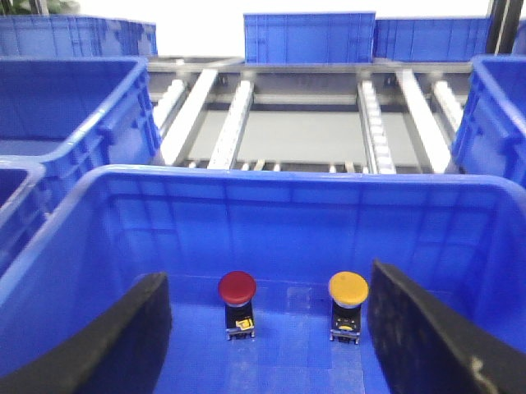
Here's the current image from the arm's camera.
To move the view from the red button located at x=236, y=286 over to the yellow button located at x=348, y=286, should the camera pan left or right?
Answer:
right
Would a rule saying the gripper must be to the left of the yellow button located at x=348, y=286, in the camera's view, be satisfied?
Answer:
yes
